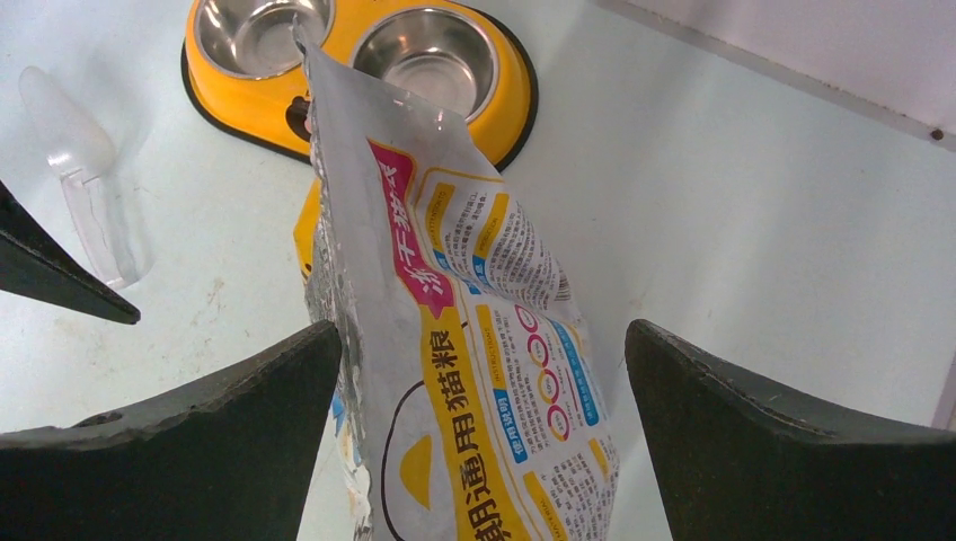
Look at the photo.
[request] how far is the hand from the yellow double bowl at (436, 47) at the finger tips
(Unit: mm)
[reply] approx 413 mm
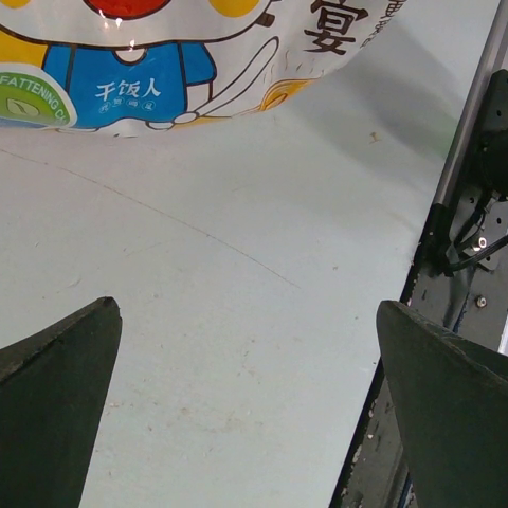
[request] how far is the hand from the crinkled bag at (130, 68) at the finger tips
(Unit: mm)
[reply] approx 103 mm
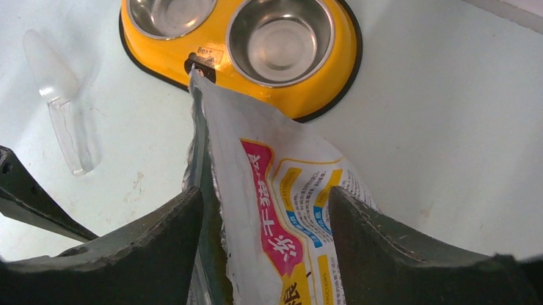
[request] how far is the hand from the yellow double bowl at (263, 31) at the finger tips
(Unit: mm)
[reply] approx 351 mm
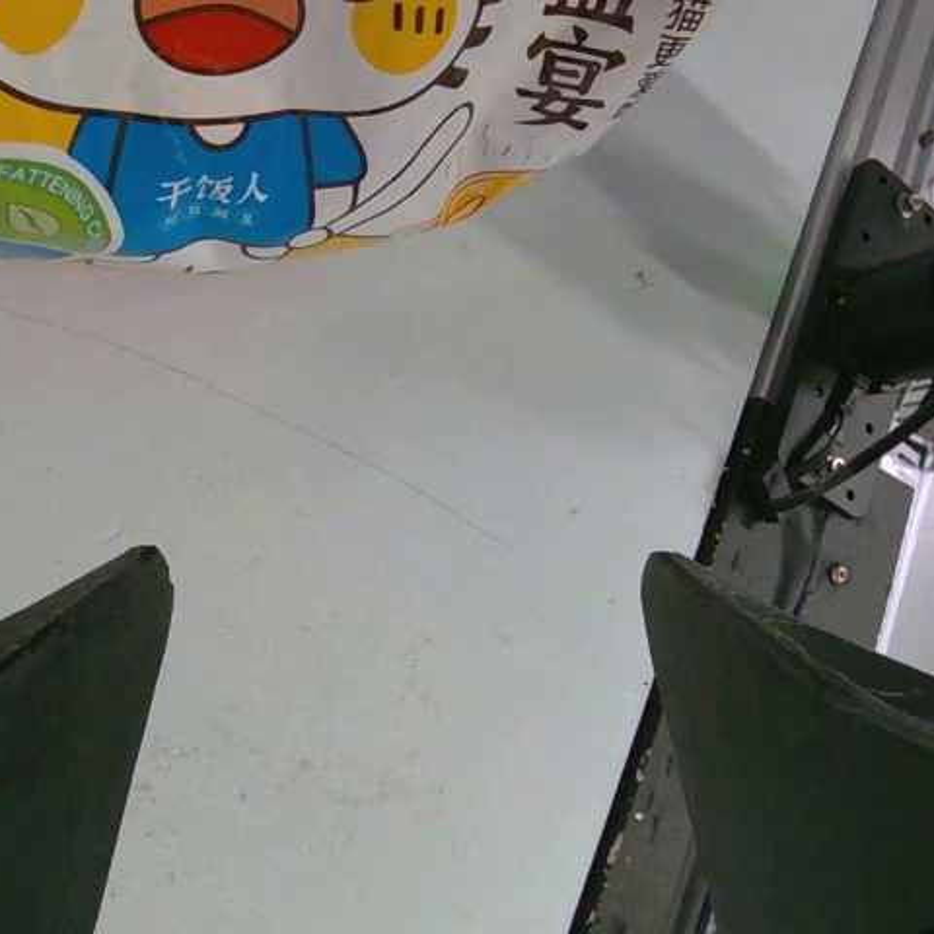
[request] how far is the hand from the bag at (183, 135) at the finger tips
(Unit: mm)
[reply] approx 104 mm
